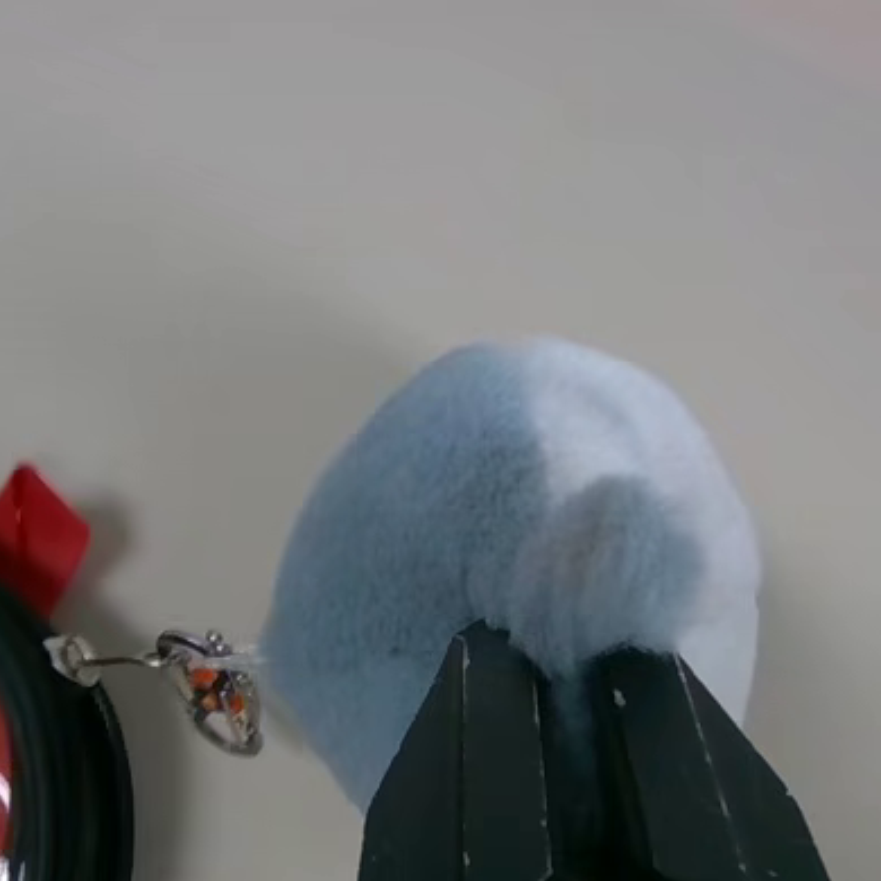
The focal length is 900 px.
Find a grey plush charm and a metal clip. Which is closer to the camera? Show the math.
Grey plush charm: at (534, 491), depth ≈ 9.4 cm
Metal clip: at (213, 717), depth ≈ 19.0 cm
Depths: 9.4 < 19.0
Closer to the camera: grey plush charm
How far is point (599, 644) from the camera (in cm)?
8.2
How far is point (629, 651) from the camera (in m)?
0.081
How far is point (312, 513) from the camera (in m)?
0.117
